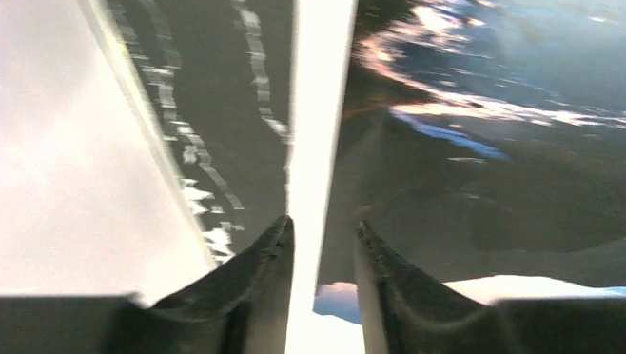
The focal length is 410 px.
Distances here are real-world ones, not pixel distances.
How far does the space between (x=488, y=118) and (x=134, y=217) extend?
210mm

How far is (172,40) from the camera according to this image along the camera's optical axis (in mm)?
152

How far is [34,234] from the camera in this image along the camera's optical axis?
0.625 feet

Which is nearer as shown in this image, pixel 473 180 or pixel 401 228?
pixel 473 180

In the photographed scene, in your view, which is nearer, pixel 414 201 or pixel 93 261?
pixel 414 201

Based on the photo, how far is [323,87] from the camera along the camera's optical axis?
150mm

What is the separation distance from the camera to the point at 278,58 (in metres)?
0.15

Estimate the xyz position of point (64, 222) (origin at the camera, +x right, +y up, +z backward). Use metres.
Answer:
(-0.122, -0.022, -0.206)

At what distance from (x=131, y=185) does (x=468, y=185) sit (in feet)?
0.64

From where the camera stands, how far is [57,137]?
0.20m

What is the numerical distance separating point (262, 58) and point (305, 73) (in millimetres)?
17

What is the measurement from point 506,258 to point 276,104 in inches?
4.98

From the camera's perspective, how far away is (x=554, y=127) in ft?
0.45

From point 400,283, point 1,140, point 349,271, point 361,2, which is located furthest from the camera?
point 349,271

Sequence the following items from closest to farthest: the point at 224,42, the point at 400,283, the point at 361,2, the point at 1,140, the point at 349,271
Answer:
the point at 400,283, the point at 361,2, the point at 224,42, the point at 1,140, the point at 349,271

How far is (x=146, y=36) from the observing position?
15.3 centimetres

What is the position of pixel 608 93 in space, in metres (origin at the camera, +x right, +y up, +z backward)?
(0.094, 0.026, -0.126)

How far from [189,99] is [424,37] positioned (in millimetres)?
95

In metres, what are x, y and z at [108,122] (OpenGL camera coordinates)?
(-0.114, 0.031, -0.233)

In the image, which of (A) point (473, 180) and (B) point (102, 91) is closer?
(A) point (473, 180)

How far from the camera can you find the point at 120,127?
242mm

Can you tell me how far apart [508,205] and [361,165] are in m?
0.06

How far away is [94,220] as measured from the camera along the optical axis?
0.23m
